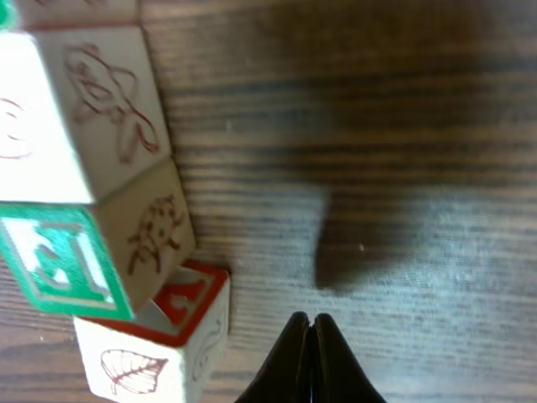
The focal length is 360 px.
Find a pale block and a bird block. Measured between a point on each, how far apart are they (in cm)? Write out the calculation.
Pale block: at (60, 138), depth ≈ 6.3 cm
Bird block: at (150, 357), depth ≈ 9.1 cm
Offset across the image ≈ 5.1 cm
Depth offset = 9.1 - 6.3 = 2.8 cm
Distance = sqrt(offset across the image^2 + depth offset^2) = sqrt(5.1^2 + 2.8^2) = 5.8 cm
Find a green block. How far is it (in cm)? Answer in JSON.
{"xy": [48, 240], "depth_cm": 7.5}
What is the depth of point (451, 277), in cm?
9.4
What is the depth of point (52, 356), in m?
0.155
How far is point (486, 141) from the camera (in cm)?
7.7
